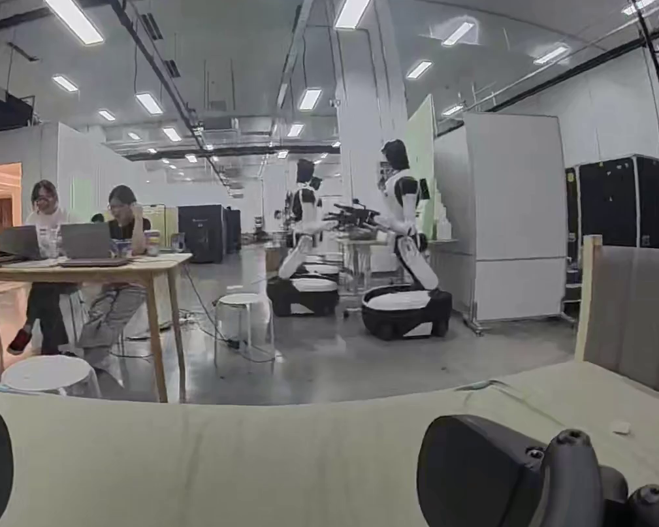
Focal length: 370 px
Work out how far pixel column 462, row 199 is from the camera's viewpoint.
A: 3.21 meters
B: 6.60 meters
C: 1.56 meters

A

Work out how far pixel column 19, row 123 is from the camera's viewpoint.
A: 4.91 meters
B: 9.49 meters

A

Work out how far pixel column 468, row 243 is from the camera's viewpoint.
A: 3.13 meters
B: 4.70 meters

A

Work out how far pixel column 528, row 336 is from the camera's viewpoint.
A: 1.45 meters
B: 2.77 meters

B

Work out how far pixel column 428, row 51 is from the camera's viewpoint.
A: 10.41 meters
B: 7.12 meters
C: 4.87 meters

B

Work out how far pixel column 540, row 198 is from the camera's viewpoint.
A: 2.98 meters
B: 1.44 meters
C: 0.70 meters

A

What is the distance between the camera and pixel column 433, row 66?
A: 7.73 meters
B: 15.84 meters
C: 1.84 meters
D: 3.77 meters

A

